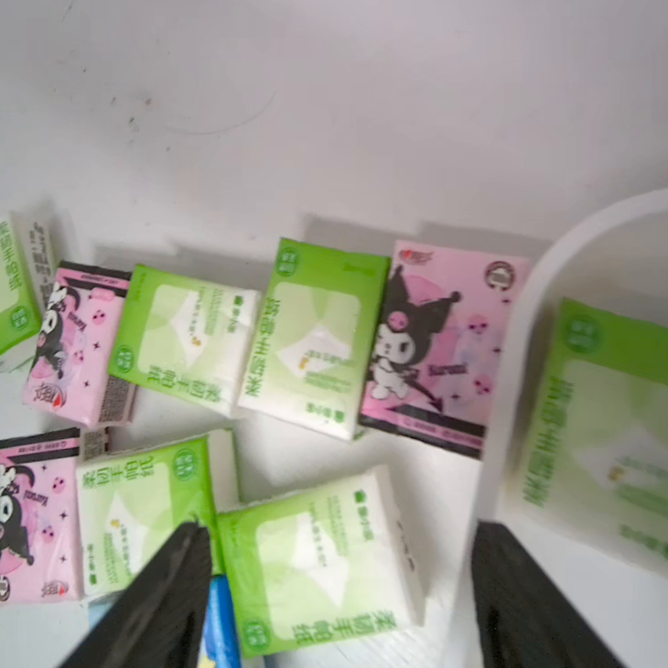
How distant is the pink pack located at column 451, row 290 from the gripper fingertips? Round it. Answer in a sentence.
Answer: Distance from the claw tips to the pink pack located at column 451, row 290 is estimated at 11 cm.
How long is a straight line from the fingertips to the green pack located at column 622, row 441? Round it. Answer in a sentence.
Answer: Measured from the fingertips, the green pack located at column 622, row 441 is 11 cm away.
